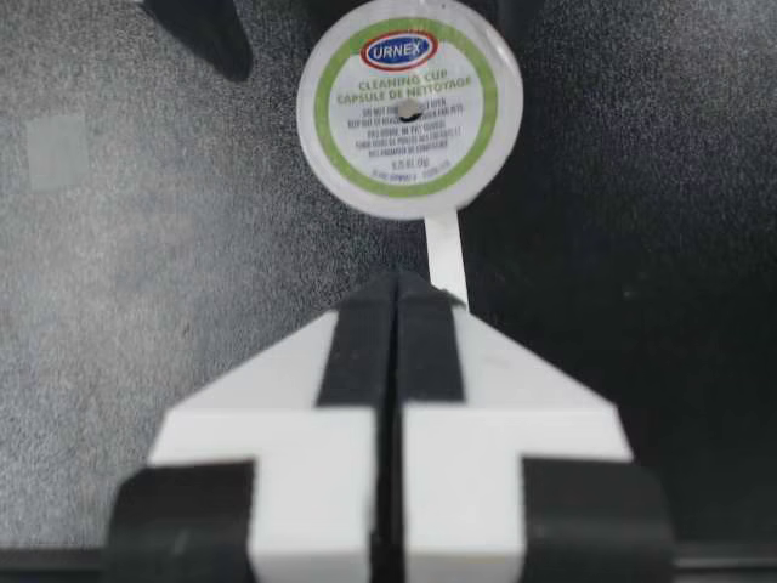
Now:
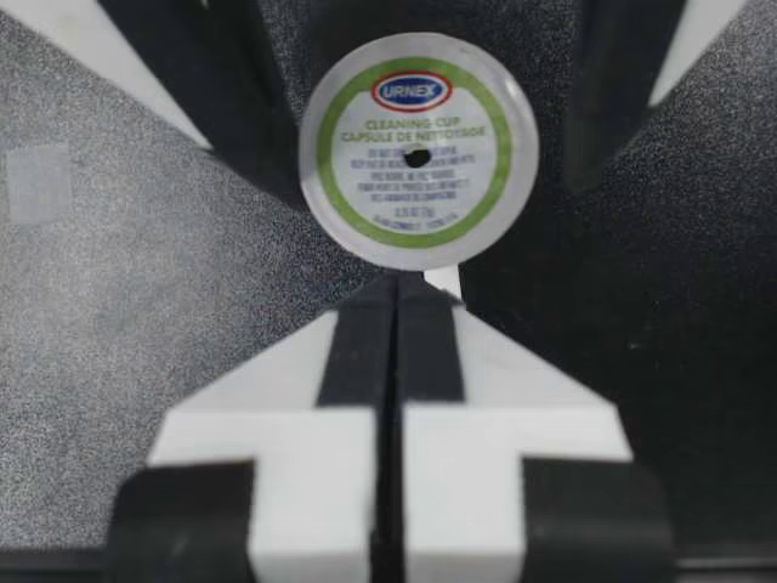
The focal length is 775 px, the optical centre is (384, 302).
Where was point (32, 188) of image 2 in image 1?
[50, 157]
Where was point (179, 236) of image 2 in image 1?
[191, 198]
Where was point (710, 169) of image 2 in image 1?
[699, 122]
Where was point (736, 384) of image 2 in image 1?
[728, 327]
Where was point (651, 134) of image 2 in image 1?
[641, 90]
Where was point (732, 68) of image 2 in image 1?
[718, 25]
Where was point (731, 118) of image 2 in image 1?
[718, 73]
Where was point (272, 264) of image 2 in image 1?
[280, 223]
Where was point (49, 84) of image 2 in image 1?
[66, 57]
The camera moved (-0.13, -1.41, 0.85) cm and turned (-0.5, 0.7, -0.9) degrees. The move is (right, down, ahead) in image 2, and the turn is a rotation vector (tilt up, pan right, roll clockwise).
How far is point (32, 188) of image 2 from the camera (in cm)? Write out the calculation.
Same point in image 1: (50, 157)
Lens distortion: small
Corrected for the turn = (50, 157) rotated by (0.5, -0.7, 0.9) degrees = (41, 144)
Disparity in y = 144 - 188 = -44 px
Pixels from centre = 144 - 302 = -158 px
Depth = (focal length * move down - pixels from centre * move ahead) / disparity = (775 * (-1.41) - (-158) * 0.85) / (-44) = (-1092.75 - (-134.3)) / (-44) = -958.45 / (-44) = 21.8 cm
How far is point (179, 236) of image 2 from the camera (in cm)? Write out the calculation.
Same point in image 1: (191, 198)
Lens distortion: small
Corrected for the turn = (191, 198) rotated by (0.5, -0.7, 0.9) degrees = (182, 188)
Disparity in y = 188 - 236 = -48 px
Pixels from centre = 188 - 302 = -114 px
Depth = (focal length * move down - pixels from centre * move ahead) / disparity = (775 * (-1.41) - (-114) * 0.85) / (-48) = (-1092.75 - (-96.9)) / (-48) = -995.85 / (-48) = 20.7 cm
